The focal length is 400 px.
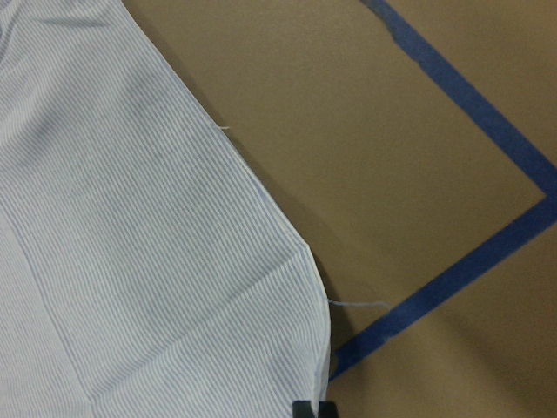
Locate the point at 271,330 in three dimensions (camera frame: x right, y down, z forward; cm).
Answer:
(-0.4, 6.0, 19.7)

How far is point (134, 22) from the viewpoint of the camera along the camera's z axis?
24.5cm

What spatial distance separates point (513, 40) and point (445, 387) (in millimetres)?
151

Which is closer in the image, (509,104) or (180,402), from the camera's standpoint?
(509,104)

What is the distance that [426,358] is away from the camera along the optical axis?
0.569ft

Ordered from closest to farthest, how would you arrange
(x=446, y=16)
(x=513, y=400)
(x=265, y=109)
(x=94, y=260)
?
1. (x=513, y=400)
2. (x=446, y=16)
3. (x=265, y=109)
4. (x=94, y=260)

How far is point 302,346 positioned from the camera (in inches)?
7.51

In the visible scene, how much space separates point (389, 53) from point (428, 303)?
4.58 inches

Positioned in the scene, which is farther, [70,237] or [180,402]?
[70,237]

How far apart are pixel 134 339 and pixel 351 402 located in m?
0.12

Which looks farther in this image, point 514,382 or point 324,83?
point 324,83

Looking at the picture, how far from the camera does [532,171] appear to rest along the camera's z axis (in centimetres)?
16.5

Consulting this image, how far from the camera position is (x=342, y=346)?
186 millimetres

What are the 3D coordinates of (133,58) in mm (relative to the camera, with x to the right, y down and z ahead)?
(-88, -90, 242)

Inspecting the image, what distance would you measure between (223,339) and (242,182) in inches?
3.20

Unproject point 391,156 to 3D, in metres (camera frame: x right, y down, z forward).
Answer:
(0.052, -0.024, 0.186)

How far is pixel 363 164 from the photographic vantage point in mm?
190

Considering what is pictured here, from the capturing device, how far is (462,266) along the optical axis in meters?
0.17

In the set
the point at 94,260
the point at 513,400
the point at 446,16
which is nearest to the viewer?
the point at 513,400

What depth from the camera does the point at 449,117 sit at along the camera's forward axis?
178 millimetres

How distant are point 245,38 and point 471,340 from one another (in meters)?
0.18

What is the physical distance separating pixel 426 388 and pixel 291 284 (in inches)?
2.91

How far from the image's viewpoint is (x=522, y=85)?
0.17 meters
